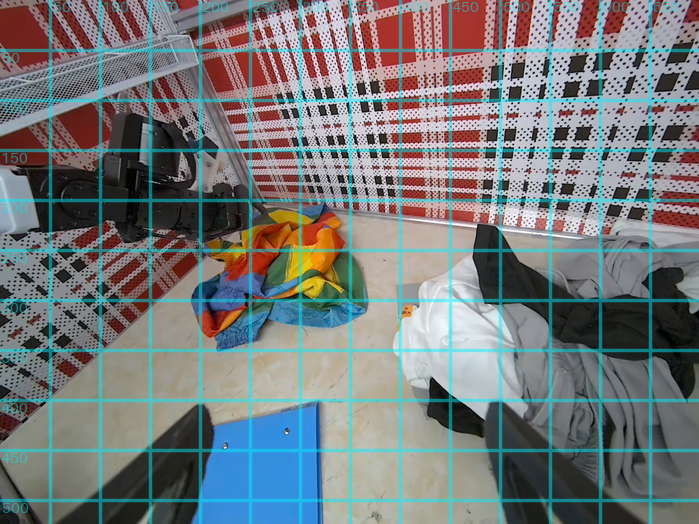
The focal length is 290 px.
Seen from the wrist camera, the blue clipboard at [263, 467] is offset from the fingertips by 111 millimeters left.
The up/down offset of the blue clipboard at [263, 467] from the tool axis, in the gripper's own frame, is 308 millimeters down.
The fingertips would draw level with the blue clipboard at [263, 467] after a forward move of 161 millimeters.
